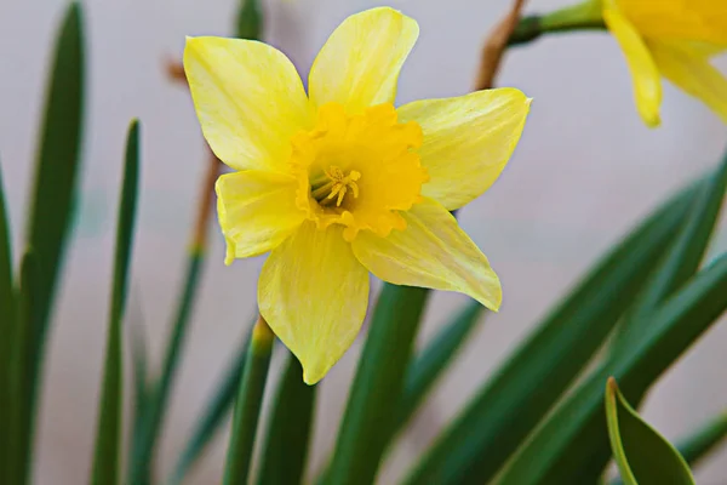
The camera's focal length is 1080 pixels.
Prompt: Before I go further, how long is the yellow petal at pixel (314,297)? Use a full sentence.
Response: Lengthwise, the yellow petal at pixel (314,297) comes in at around 3.2 cm.

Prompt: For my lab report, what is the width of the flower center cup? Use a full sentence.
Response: The flower center cup measures 2.7 cm across.

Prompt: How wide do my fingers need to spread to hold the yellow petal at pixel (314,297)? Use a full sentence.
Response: From the image, the width of the yellow petal at pixel (314,297) is estimated at 2.2 cm.

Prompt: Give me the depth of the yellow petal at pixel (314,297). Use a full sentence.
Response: The camera is separated from the yellow petal at pixel (314,297) by 22.1 cm.

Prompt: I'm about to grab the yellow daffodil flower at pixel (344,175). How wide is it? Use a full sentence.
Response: Side to side, the width of the yellow daffodil flower at pixel (344,175) is about 7.3 cm.

